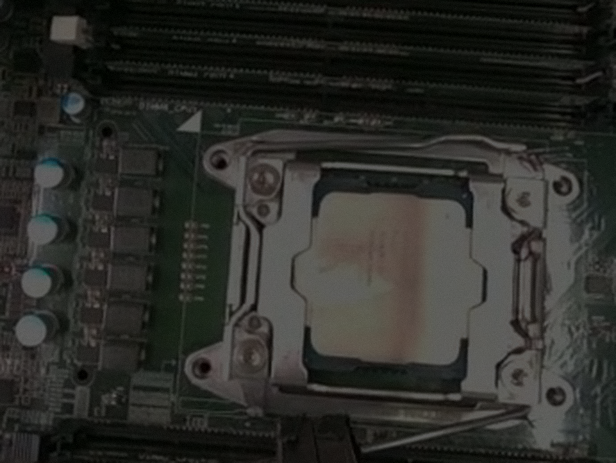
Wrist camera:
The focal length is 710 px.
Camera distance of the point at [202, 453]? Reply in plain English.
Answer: In camera coordinates, the point at [202, 453] has a depth of 188 millimeters.
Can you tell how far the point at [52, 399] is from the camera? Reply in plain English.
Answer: Along the camera's viewing axis, the point at [52, 399] is 189 millimeters out.
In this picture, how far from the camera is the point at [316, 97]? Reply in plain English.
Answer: The point at [316, 97] lies at roughly 192 millimeters from the camera.
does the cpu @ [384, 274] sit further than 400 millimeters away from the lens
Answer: No.
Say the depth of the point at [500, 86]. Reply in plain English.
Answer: Judging by eye, the point at [500, 86] is 196 millimeters from the camera.
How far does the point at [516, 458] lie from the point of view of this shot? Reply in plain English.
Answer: The estimated depth of the point at [516, 458] from the camera is 193 millimeters.
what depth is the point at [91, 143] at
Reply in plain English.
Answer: The point at [91, 143] is at a depth of 192 millimeters.
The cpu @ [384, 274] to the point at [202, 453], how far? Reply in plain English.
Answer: In the real scene, the cpu @ [384, 274] and the point at [202, 453] are separated by 66 millimeters, point to point.
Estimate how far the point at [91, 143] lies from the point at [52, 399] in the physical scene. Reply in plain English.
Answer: Measured point to point, the point at [52, 399] and the point at [91, 143] are 69 millimeters apart.
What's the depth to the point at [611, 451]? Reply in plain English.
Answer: Relative to the camera, the point at [611, 451] sits at a depth of 196 millimeters.
